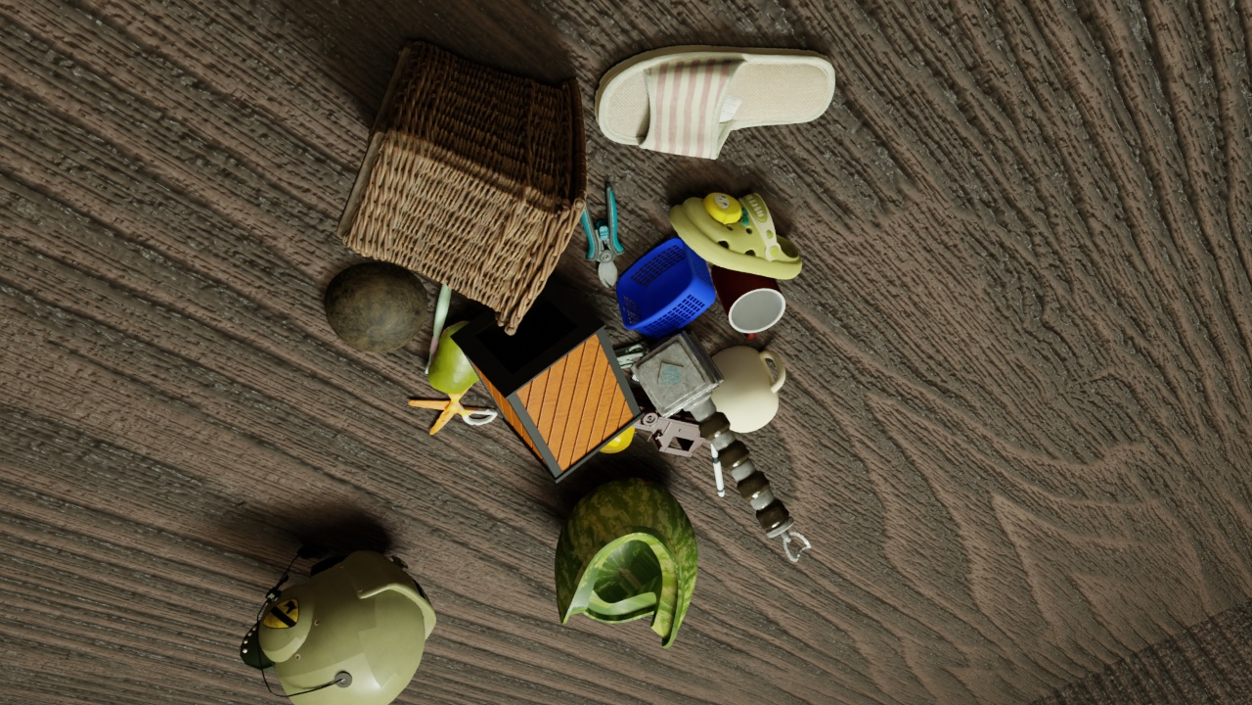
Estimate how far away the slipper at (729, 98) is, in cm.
95.4
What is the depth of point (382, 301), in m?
1.037
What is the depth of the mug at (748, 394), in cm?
125.4
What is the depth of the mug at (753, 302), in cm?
114.3
